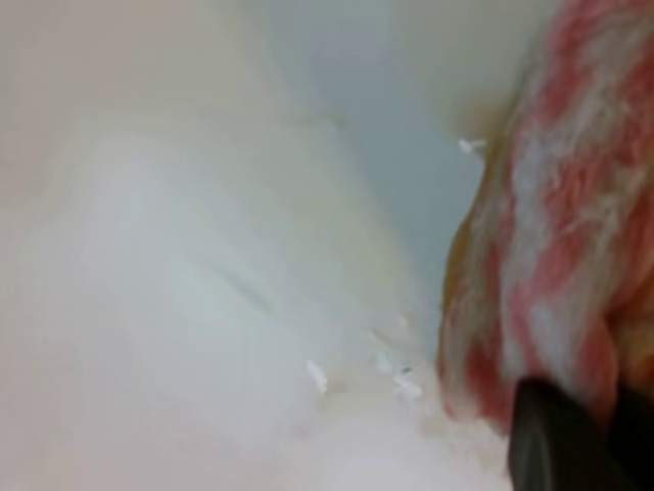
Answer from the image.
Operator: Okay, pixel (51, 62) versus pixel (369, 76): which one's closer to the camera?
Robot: Pixel (369, 76)
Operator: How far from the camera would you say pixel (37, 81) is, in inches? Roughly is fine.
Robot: 7 inches
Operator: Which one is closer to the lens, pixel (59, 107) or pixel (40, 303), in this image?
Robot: Pixel (59, 107)
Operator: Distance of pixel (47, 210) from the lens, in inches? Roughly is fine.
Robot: 7 inches
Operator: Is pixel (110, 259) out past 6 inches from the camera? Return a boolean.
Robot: True
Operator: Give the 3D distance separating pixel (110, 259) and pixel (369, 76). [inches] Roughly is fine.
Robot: 4 inches
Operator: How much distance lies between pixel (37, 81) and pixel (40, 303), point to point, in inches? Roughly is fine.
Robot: 3 inches
